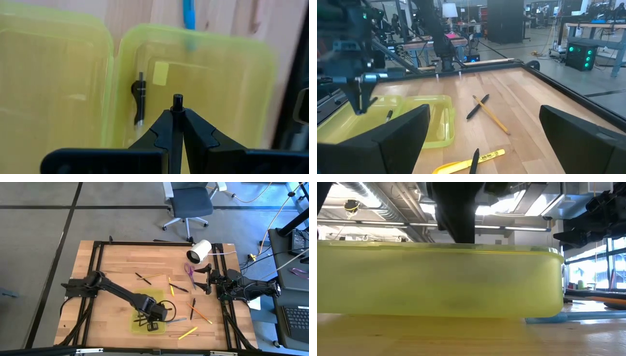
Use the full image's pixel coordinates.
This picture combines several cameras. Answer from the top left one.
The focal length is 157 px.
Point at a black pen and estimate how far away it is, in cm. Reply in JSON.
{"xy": [140, 99], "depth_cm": 16.8}
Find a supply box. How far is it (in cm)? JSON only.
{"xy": [208, 72], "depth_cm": 17.8}
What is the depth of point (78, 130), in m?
0.170
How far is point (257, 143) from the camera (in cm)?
20.3
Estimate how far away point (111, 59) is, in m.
0.164
